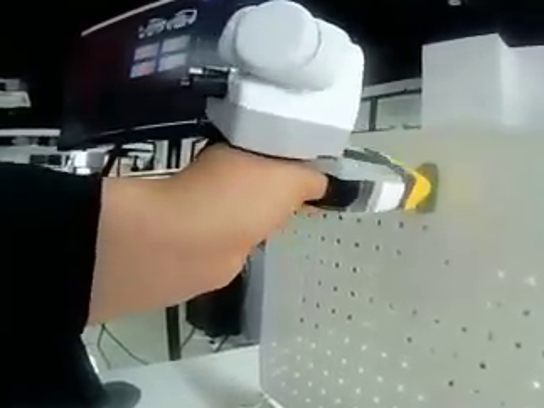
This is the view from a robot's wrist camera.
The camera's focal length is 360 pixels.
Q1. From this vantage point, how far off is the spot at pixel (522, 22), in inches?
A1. 76 in.

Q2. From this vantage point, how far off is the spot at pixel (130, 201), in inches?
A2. 6 in.

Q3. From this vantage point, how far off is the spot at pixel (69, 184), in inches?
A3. 5 in.

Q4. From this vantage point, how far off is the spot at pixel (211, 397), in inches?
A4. 19 in.

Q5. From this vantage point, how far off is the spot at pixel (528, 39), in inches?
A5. 81 in.

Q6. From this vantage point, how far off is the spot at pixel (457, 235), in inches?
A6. 10 in.

